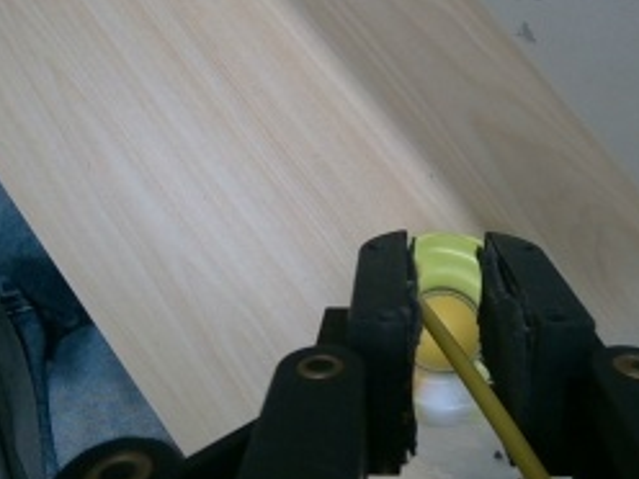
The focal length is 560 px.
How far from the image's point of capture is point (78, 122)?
1.164ft

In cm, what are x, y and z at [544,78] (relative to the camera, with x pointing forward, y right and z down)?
(27.8, 11.7, -8.4)

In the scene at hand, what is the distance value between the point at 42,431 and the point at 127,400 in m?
0.055

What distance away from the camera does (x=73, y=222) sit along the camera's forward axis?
1.145 feet

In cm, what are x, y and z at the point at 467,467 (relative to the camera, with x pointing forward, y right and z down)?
(28.2, 7.7, 11.9)

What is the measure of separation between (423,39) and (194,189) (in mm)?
154

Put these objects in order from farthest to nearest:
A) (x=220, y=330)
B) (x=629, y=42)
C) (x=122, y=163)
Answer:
(x=122, y=163), (x=220, y=330), (x=629, y=42)

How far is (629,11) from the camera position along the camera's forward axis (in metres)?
0.177

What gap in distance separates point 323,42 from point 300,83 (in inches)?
1.06

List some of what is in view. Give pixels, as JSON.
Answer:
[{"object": "thin yellow cord", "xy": [493, 410]}]

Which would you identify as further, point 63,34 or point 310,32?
point 63,34

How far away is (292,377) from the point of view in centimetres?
7.2

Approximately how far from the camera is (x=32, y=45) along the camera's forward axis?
0.368 metres

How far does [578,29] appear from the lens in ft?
0.709

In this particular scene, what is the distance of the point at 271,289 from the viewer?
1.037 ft

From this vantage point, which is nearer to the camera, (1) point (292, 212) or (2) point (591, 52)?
(2) point (591, 52)

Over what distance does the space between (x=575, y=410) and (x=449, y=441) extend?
22.8 cm

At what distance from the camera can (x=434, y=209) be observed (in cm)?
29.7
